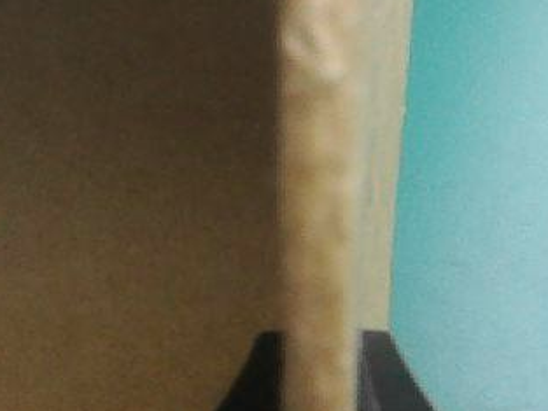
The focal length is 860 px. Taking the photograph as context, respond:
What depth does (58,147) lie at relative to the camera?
173 mm

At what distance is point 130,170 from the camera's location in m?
0.171

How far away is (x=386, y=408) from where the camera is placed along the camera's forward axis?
3.80 inches

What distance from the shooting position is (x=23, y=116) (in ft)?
0.568

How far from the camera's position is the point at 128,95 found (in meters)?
0.169

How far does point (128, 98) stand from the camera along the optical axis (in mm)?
169

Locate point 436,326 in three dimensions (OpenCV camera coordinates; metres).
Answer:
(0.045, 0.033, 0.239)

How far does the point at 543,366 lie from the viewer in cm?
22.8

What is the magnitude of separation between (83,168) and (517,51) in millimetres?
171

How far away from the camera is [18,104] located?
17.3 centimetres

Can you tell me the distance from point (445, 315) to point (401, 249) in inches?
0.95

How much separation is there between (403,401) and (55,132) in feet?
0.332

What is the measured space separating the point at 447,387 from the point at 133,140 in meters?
0.112

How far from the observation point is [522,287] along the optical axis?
0.241 metres

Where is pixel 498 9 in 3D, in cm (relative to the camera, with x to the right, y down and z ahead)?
(7.8, -6.9, 29.8)

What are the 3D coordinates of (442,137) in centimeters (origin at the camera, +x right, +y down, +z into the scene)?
(5.4, -2.2, 27.2)

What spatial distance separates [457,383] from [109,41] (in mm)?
128
